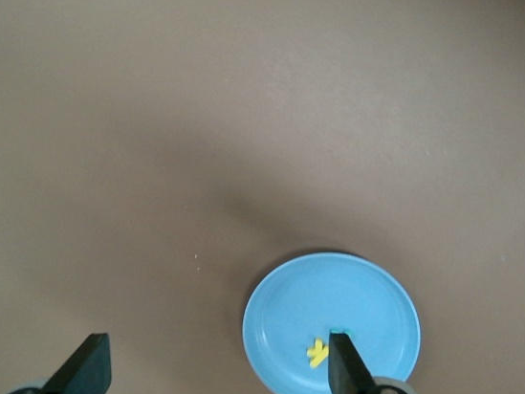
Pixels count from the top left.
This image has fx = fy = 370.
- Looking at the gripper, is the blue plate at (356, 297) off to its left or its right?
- Easy: right.
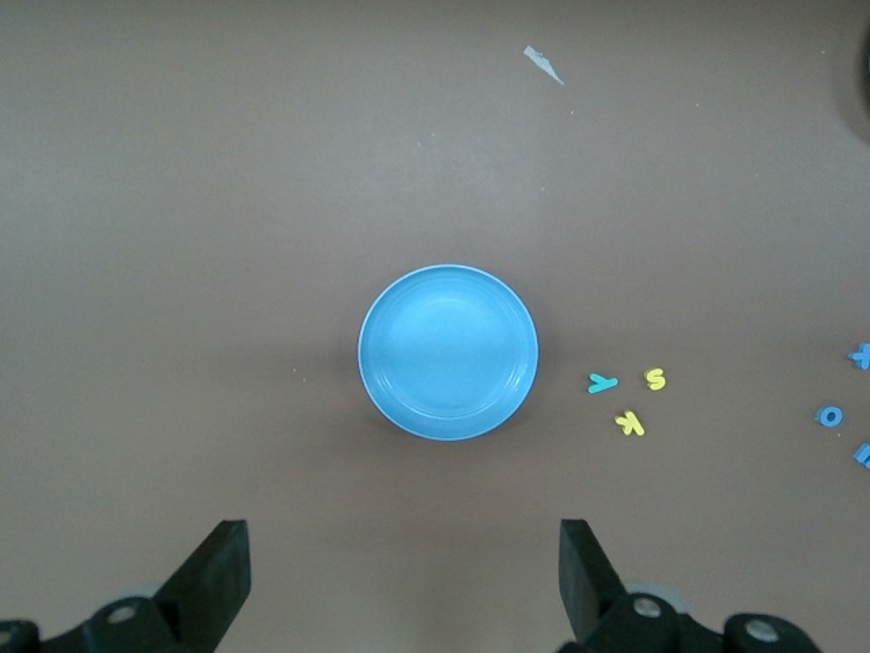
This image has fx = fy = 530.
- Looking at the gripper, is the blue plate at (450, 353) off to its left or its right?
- Easy: right.
